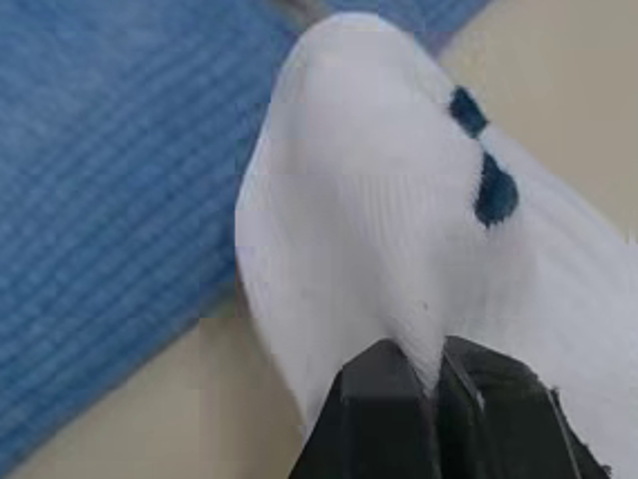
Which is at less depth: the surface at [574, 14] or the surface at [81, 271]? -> the surface at [81, 271]
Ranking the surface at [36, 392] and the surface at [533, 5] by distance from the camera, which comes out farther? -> the surface at [533, 5]
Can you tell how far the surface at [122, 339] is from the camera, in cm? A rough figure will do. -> ~13 cm
